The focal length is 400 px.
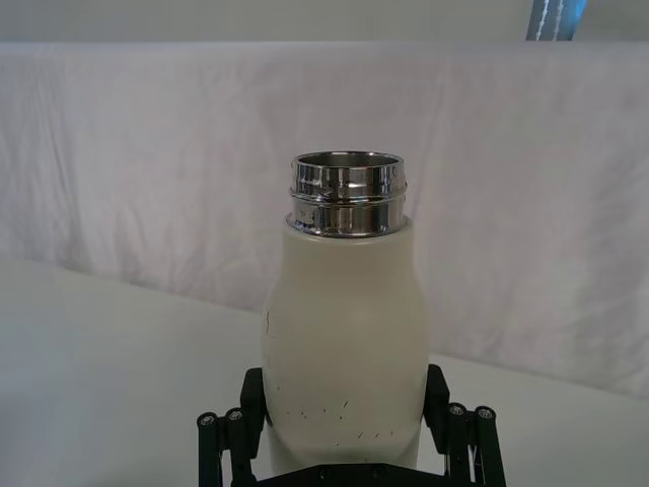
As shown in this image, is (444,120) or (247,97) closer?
(444,120)

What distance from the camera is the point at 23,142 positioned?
0.618m

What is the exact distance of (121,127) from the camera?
21.46 inches

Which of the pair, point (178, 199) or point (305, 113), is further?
point (178, 199)

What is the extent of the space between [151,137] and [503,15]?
512mm

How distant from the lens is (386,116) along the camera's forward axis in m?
0.419

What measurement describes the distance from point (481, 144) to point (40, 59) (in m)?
0.603

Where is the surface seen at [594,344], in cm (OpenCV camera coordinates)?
(29.2, 10.3, 43.2)

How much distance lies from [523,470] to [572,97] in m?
0.321

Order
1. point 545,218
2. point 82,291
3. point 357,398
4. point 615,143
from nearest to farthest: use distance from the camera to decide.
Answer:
point 357,398, point 615,143, point 545,218, point 82,291

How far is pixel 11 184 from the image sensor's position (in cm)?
65.8

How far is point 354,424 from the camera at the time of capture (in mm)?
142

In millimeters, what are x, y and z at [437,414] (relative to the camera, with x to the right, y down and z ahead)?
(43, 64, 154)

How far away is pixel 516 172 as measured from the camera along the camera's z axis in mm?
397

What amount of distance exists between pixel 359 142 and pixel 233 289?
0.911 ft

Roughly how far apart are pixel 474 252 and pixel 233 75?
341 millimetres

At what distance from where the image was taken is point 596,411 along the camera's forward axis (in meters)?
0.353

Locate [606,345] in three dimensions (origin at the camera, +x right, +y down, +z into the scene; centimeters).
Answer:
(30.3, 10.4, 42.9)

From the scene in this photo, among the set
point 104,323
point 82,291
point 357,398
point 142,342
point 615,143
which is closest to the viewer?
point 357,398

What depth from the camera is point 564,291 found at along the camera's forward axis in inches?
16.63

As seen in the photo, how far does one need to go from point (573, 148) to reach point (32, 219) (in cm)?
79.2

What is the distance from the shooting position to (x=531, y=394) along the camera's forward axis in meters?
0.371

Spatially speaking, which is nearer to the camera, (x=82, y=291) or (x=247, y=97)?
(x=247, y=97)
